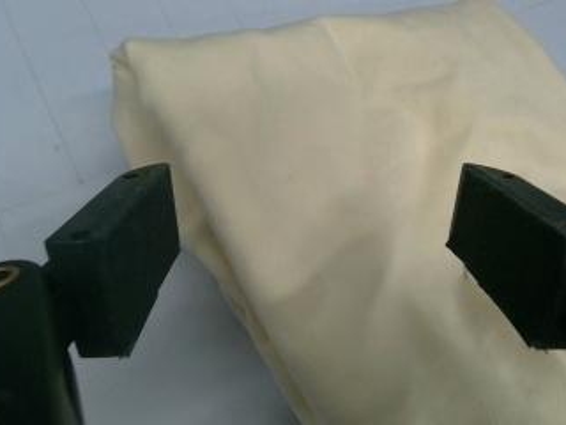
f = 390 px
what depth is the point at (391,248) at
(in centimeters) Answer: about 12.0 cm
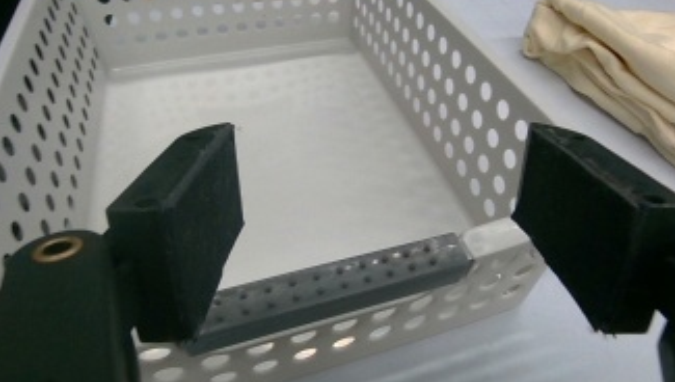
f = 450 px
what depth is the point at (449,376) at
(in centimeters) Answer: about 18.1 cm
